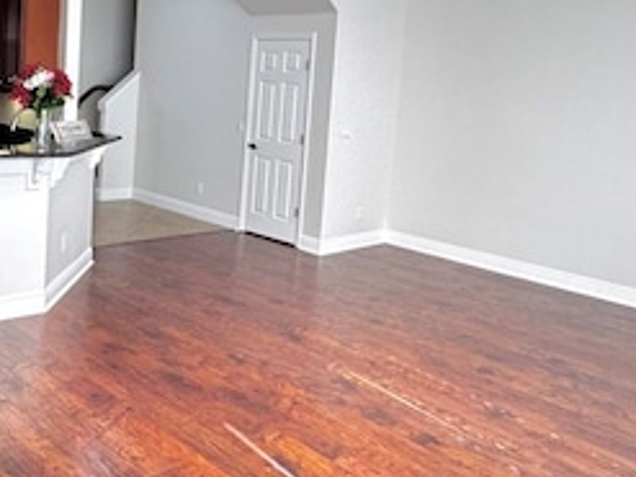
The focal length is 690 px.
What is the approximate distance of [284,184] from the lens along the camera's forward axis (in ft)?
21.6

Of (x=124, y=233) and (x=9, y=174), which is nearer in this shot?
(x=9, y=174)

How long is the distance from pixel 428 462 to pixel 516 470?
0.35 m

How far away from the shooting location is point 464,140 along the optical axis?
245 inches

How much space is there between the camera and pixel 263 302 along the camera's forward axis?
4841 millimetres

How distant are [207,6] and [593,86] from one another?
388cm

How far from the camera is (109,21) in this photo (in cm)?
821

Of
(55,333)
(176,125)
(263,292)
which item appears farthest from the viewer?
(176,125)

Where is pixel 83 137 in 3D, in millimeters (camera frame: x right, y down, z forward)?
(-1661, -720, 4736)

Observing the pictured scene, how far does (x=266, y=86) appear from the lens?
21.6 feet

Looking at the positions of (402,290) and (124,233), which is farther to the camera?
(124,233)

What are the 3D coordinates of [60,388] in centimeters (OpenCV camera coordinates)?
(-122, 68, 330)

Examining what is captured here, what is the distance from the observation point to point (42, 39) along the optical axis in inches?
193

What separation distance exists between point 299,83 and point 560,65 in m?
2.24

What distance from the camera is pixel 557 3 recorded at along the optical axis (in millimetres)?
5507

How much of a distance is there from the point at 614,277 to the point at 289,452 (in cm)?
357

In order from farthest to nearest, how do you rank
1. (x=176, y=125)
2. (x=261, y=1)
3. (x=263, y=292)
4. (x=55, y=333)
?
1. (x=176, y=125)
2. (x=261, y=1)
3. (x=263, y=292)
4. (x=55, y=333)

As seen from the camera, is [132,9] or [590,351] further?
[132,9]

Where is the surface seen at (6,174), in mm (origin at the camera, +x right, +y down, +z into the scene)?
(-1829, -386, 3929)

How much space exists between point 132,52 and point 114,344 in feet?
18.6

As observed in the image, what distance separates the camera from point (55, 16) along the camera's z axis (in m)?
4.87

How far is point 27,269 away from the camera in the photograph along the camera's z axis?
13.6 ft

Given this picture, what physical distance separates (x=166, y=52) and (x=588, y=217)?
4.72 meters
